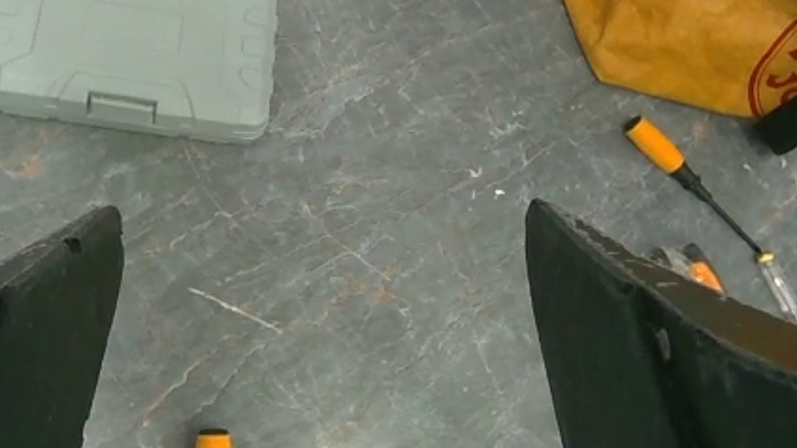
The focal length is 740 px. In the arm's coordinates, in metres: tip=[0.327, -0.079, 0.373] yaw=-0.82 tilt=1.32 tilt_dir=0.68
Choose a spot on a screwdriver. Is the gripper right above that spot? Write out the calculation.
Screwdriver: pixel (213, 445)
Going straight down, the gripper lands at: (171, 397)
Error right in the picture ≈ 0.026 m
Error up in the picture ≈ -0.028 m
Picture right, in the arm's axes = (cos(yaw), sin(yaw)) = (cos(-0.82), sin(-0.82)) = (0.682, -0.731)
Picture up, in the arm's axes = (-sin(yaw), cos(yaw)) = (0.731, 0.682)
Move = error right · picture right + error up · picture up = 0.026 · (0.682, -0.731) + (-0.028) · (0.731, 0.682) = (-0.003, -0.038) m
Goal = tip + move = (0.327, -0.079) + (-0.003, -0.038) = (0.324, -0.117) m
Distance to move = √((-0.003)² + (-0.038)²) = 0.038 m
Lined up (within 0.02 m)? 0.038 ≥ 0.02, so no
